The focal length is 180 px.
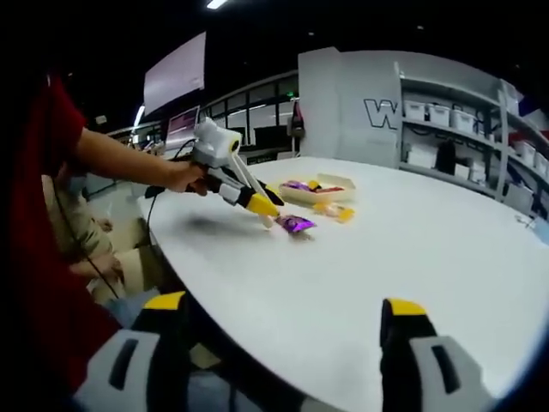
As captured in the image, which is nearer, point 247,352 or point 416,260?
point 247,352

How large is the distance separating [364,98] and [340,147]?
1.574m

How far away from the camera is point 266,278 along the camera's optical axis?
0.200 m

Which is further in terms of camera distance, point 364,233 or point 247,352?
point 364,233

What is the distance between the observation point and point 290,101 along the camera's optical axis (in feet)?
10.415

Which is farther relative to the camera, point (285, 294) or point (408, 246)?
point (408, 246)

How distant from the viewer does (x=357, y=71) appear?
74.58 inches

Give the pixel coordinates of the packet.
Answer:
(334, 189)

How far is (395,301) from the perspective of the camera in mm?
83

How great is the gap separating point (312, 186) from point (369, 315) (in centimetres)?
37.0

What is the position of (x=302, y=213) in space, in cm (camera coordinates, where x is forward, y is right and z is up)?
(36.7, 4.2, 0.2)

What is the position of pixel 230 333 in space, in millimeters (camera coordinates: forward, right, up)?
(130, -46, -106)

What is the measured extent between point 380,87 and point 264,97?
2511mm

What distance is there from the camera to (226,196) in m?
0.261

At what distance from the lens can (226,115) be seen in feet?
13.455

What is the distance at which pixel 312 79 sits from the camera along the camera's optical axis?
225.3 centimetres

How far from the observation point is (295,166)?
35.54 inches

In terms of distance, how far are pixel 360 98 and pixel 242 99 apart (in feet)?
9.482
